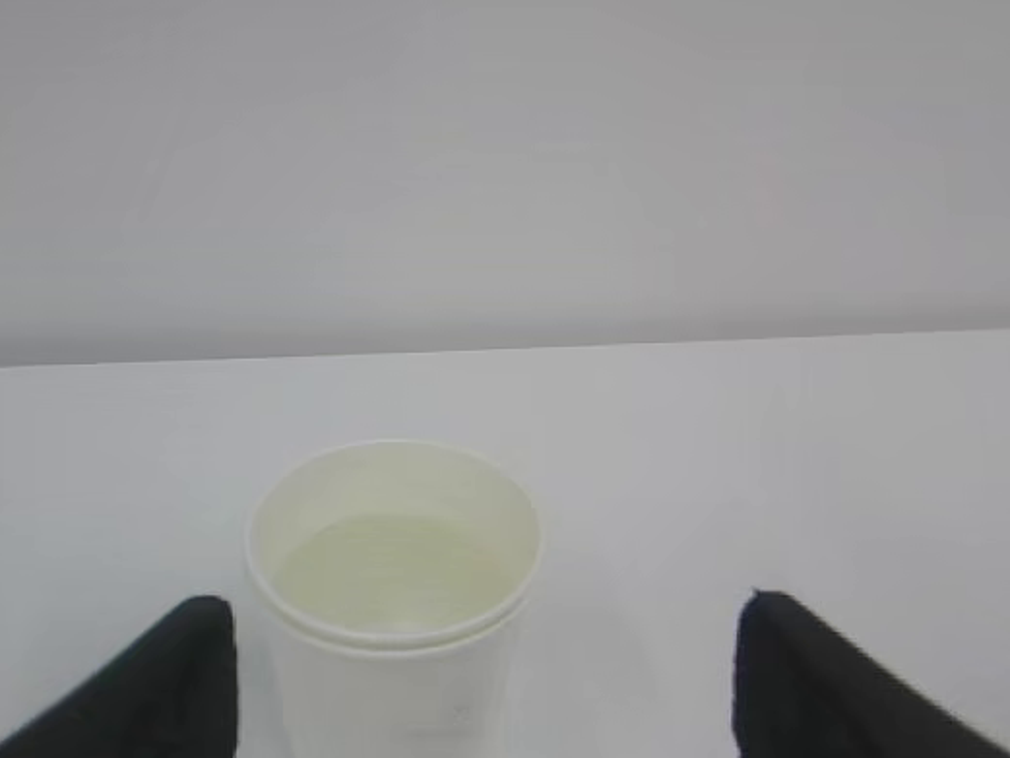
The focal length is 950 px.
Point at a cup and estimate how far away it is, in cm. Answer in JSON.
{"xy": [394, 551], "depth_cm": 26.3}
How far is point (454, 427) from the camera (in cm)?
42.4
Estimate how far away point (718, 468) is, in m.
0.410
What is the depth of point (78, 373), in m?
0.446
